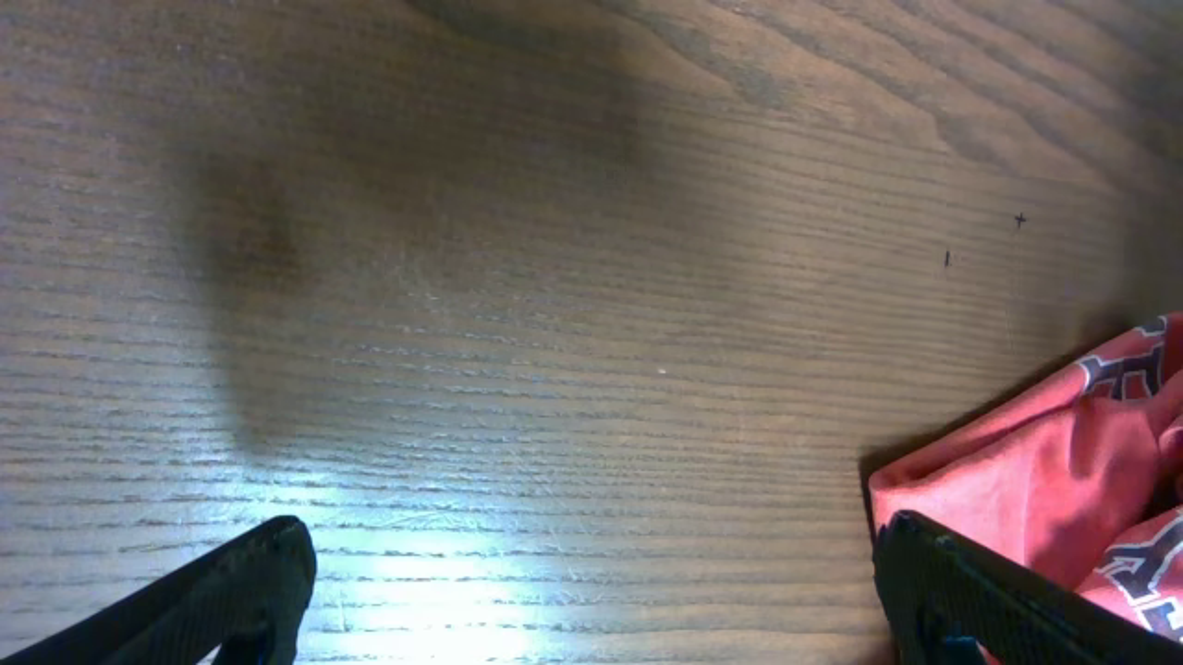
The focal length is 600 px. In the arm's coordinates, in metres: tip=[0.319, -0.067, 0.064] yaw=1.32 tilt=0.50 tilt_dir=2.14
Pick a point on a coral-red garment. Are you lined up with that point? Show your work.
Coral-red garment: pixel (1037, 481)
Spot straight below the gripper: (495, 429)
Error right in the image ≈ 0.193 m
Error up in the image ≈ -0.030 m
Image right, in the arm's axes = (cos(yaw), sin(yaw)) = (cos(1.32), sin(1.32)) = (0.248, 0.969)
Image up, in the arm's axes = (-sin(yaw), cos(yaw)) = (-0.969, 0.248)
Move = error right · image right + error up · image up = 0.193 · (0.248, 0.969) + (-0.030) · (-0.969, 0.248) = (0.077, 0.180) m
Goal = tip + move = (0.319, -0.067) + (0.077, 0.180) = (0.396, 0.113) m
Distance to move = √(0.077² + 0.180²) = 0.196 m
Lined up (within 0.02 m)? 0.196 ≥ 0.02, so no
